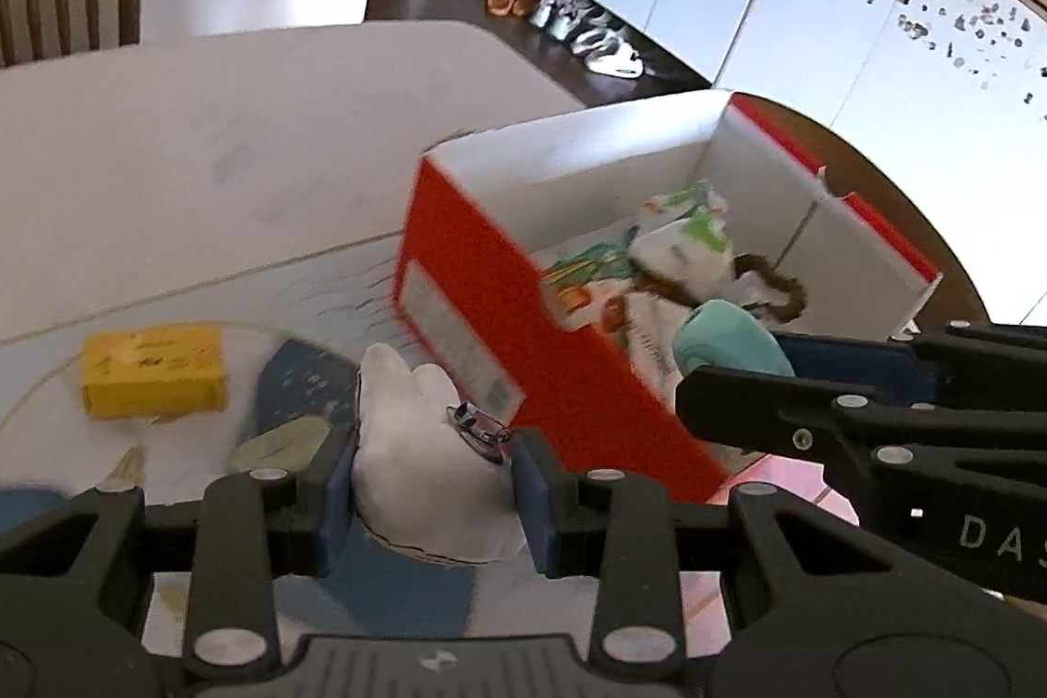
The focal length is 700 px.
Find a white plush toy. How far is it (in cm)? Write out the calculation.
Position in the image: (421, 475)
Opposite edges: (356, 449), (502, 458)
Span in the image = √((502 − 356)² + (458 − 449)²) = 146 px
True span ≈ 3.0 cm
Distance from the camera = focal length × true span ÷ span in the image = 700 × 3.0 ÷ 146 = 14.4 cm
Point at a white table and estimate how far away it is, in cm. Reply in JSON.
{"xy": [25, 177], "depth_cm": 42.4}
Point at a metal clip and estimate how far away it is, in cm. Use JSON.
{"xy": [478, 425], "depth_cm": 15.3}
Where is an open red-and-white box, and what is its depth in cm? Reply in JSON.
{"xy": [518, 344], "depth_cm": 31.9}
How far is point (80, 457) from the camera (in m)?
0.30
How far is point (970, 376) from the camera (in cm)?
14.6
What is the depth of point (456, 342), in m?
0.36
